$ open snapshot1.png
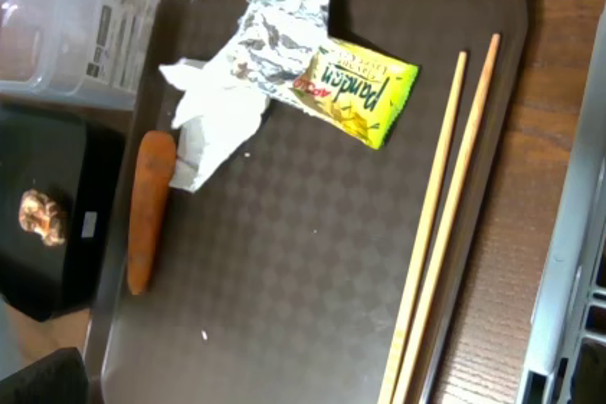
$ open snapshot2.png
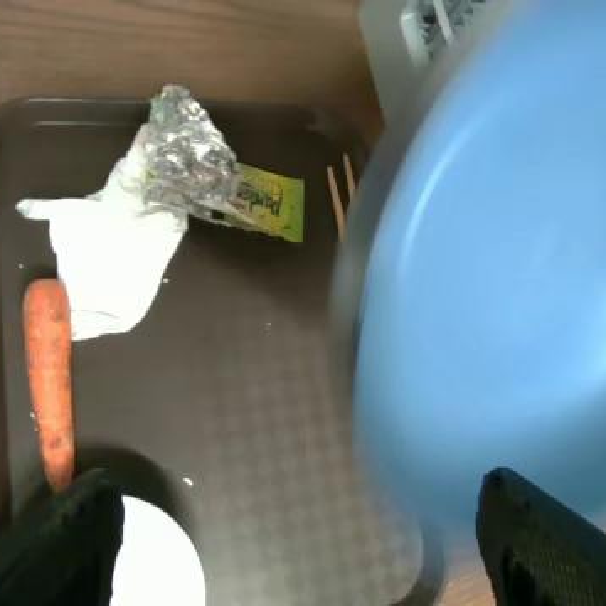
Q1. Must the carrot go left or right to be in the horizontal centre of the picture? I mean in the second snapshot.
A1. right

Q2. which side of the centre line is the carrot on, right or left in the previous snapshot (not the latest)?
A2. left

